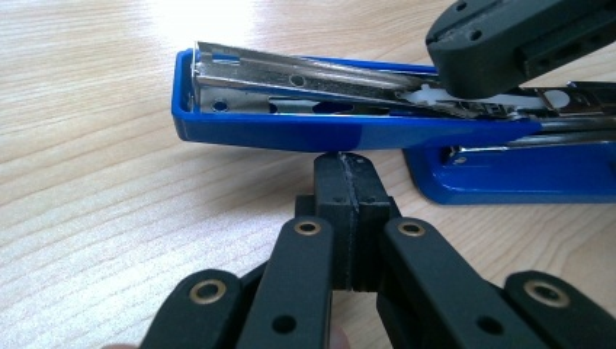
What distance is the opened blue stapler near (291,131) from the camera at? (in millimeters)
79 mm
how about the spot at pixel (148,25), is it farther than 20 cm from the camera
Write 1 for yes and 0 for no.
0
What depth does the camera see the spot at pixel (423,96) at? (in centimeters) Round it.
9 cm
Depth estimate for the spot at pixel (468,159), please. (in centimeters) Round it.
11 cm
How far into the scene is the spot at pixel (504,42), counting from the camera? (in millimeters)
76 mm
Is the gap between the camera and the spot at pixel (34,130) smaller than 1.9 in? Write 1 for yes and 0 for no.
0
